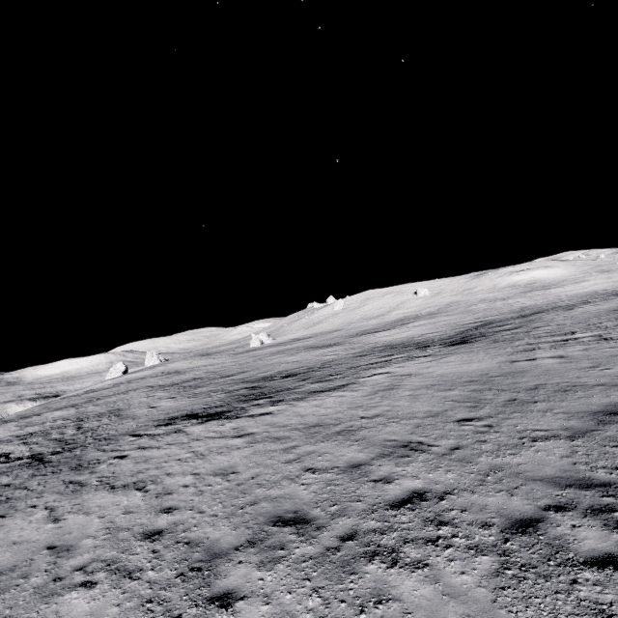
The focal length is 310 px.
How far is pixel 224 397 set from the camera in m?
23.2

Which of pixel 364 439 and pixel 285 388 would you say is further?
pixel 285 388

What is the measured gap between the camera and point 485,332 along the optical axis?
91.2 feet

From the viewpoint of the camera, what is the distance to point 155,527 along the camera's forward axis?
7.59 metres

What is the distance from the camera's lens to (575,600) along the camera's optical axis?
3938mm

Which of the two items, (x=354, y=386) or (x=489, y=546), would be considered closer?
(x=489, y=546)

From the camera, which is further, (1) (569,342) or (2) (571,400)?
(1) (569,342)

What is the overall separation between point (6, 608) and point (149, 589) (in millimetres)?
2931

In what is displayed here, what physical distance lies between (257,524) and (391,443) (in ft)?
15.0

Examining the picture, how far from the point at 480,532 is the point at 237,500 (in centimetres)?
567

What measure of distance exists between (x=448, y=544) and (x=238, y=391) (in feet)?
68.7

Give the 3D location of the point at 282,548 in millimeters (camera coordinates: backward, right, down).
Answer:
(-5949, -511, 4620)

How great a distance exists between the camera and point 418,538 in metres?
5.50

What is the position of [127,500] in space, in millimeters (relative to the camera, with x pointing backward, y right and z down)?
(-9375, -5493, 5815)

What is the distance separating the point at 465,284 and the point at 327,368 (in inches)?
2578

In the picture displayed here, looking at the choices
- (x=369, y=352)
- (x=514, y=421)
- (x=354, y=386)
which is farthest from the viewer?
(x=369, y=352)

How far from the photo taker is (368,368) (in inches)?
889

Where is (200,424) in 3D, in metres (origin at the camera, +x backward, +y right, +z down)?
(-16.72, -5.88, 6.24)

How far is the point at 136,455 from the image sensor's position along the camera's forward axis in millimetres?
13609

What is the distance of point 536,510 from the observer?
557 cm

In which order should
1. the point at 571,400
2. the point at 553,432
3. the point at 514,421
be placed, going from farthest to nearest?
the point at 571,400 > the point at 514,421 > the point at 553,432

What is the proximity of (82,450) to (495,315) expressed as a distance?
4320 cm

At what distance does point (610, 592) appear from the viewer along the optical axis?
3939mm
